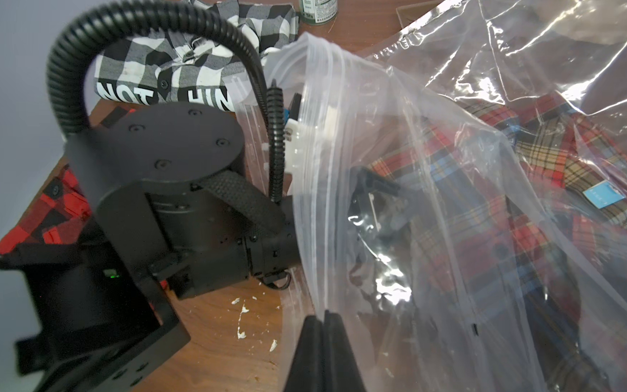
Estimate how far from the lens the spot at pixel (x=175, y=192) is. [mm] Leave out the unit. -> 99
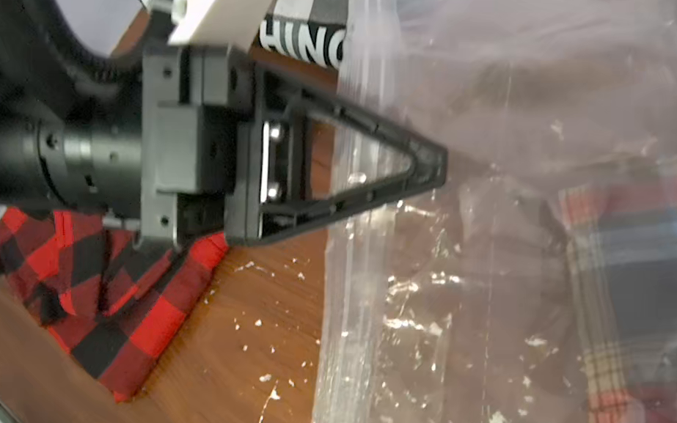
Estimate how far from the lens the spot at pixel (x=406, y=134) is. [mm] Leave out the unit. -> 218
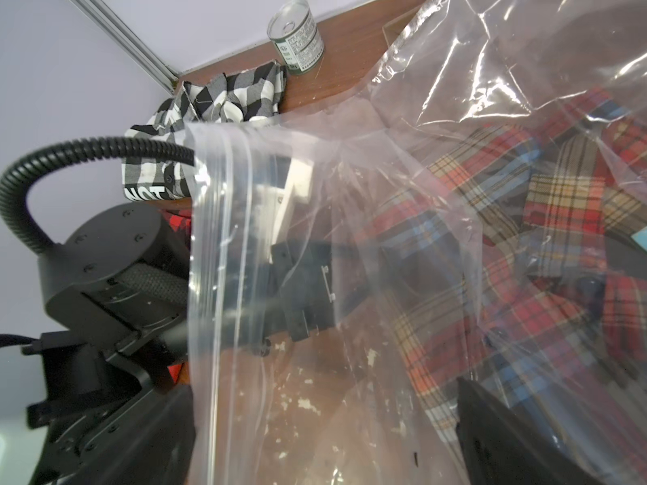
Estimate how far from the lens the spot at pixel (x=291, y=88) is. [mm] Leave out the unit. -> 529
